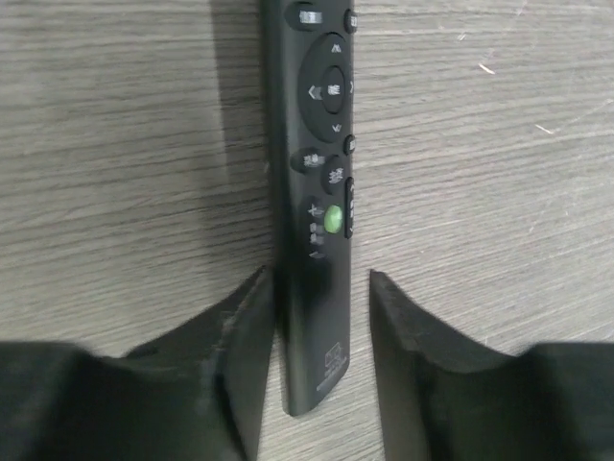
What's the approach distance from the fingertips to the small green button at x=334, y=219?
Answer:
0.5 cm.
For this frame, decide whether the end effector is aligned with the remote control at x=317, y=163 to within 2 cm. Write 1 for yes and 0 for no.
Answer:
0
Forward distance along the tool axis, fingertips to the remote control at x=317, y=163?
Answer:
1.2 cm.
